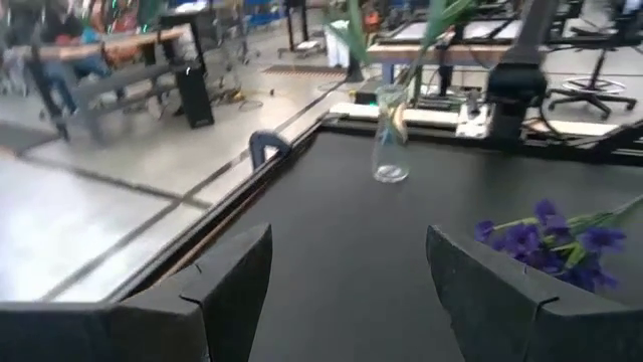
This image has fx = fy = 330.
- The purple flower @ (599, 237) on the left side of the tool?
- no
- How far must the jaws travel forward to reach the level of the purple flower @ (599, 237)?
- 179 millimetres
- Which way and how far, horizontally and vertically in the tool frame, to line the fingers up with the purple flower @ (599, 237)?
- 255 millimetres to the right; 99 millimetres down
